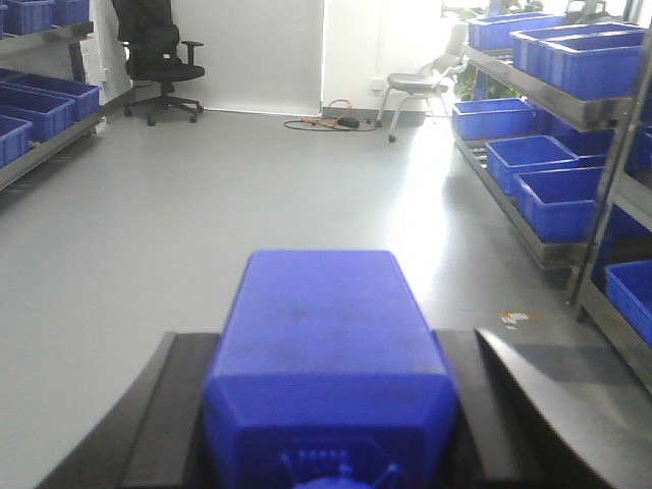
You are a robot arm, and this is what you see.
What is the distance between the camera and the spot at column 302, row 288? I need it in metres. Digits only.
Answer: 0.11
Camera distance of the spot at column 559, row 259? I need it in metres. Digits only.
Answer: 1.93
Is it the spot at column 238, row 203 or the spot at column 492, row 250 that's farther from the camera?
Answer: spot at column 238, row 203
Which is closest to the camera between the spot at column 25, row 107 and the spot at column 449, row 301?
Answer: spot at column 449, row 301
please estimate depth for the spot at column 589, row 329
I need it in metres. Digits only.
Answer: 1.82
